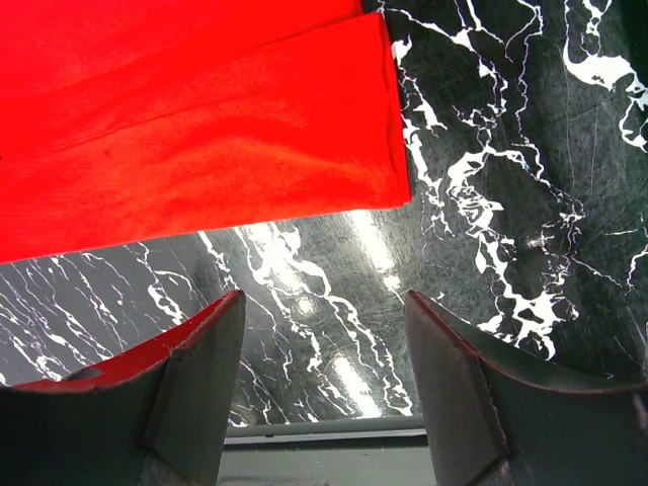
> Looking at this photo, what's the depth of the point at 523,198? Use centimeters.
24.0 cm
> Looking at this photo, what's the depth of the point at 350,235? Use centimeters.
29.1 cm
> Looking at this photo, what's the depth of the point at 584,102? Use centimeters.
20.7 cm
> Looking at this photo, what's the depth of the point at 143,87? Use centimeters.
27.7 cm
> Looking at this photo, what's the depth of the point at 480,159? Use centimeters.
23.7 cm
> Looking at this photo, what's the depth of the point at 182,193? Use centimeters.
31.4 cm
